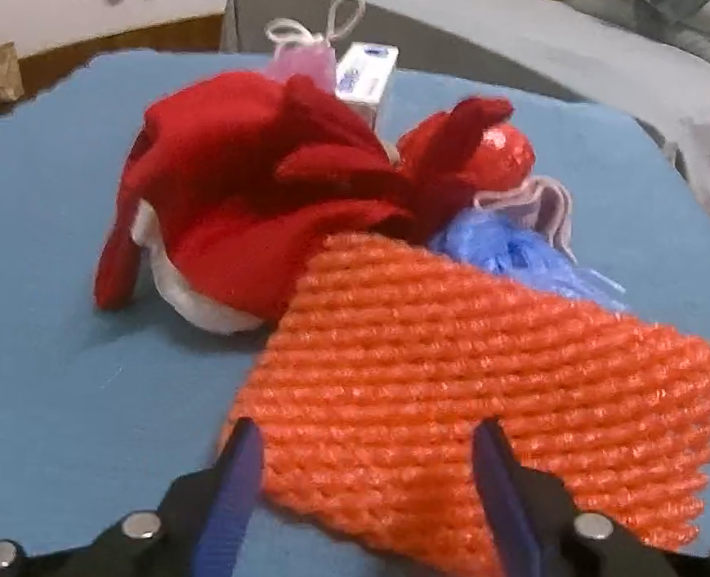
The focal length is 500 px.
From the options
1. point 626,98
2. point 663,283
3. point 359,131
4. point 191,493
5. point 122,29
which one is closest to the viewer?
point 191,493

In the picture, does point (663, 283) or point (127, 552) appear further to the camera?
point (663, 283)

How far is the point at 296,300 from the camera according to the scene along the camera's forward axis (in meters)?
0.159

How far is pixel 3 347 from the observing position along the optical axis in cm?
17.7

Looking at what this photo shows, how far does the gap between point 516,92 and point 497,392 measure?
15.12 inches

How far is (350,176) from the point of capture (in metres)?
0.154

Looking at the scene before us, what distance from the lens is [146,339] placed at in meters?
0.188

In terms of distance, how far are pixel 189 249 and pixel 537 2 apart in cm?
174.5

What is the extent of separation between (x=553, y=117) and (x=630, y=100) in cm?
42.1

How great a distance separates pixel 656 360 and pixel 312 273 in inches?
4.26

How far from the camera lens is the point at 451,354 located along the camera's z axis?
141 mm

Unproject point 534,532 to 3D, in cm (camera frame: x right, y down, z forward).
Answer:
(3.0, 4.1, 7.4)

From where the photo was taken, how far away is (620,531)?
6.9cm

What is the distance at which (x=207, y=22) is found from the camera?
82.12 inches

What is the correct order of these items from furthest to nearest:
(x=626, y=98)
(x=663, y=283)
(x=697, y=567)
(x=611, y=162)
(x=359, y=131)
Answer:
(x=626, y=98)
(x=611, y=162)
(x=663, y=283)
(x=359, y=131)
(x=697, y=567)

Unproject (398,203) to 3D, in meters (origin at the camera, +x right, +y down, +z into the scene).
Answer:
(0.014, -0.029, 0.167)

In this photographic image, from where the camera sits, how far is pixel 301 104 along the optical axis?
0.467 feet

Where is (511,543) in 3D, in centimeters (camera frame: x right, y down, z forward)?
(2.9, 4.7, 8.0)

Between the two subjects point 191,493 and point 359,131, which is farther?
point 359,131

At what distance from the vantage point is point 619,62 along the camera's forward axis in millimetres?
838

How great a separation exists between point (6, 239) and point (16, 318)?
0.071 m

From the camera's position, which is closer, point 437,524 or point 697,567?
point 697,567

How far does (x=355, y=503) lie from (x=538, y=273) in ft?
0.326
